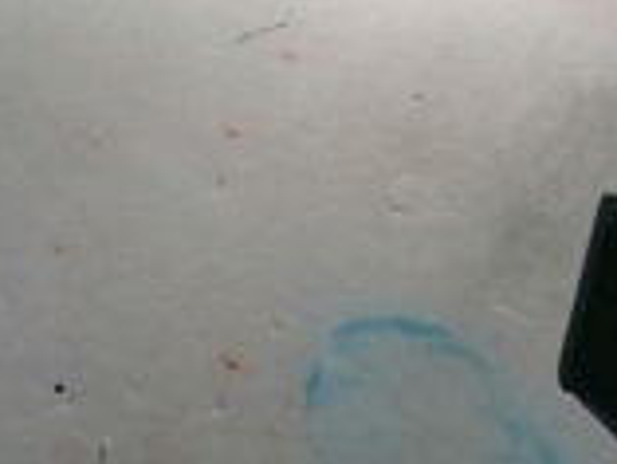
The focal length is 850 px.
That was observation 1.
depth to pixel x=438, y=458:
156 millimeters.
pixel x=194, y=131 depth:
207 millimeters.
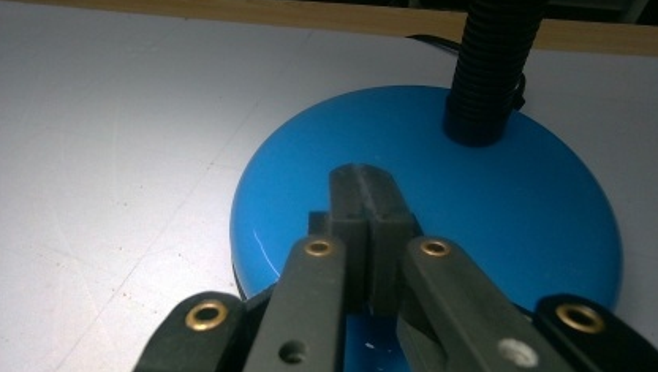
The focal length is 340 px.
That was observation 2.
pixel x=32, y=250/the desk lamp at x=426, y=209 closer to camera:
The desk lamp at x=426, y=209.
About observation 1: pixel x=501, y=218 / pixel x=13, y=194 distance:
113 millimeters.
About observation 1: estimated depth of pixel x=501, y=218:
214 millimeters.
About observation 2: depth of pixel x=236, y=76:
229 millimeters.
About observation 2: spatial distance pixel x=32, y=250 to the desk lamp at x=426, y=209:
166 millimeters.
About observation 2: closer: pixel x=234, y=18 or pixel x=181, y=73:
Pixel x=181, y=73.
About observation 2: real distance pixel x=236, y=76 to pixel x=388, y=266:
192 millimeters.
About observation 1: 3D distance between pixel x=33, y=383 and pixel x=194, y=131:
86 millimeters.
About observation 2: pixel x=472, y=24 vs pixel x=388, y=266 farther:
Pixel x=472, y=24.
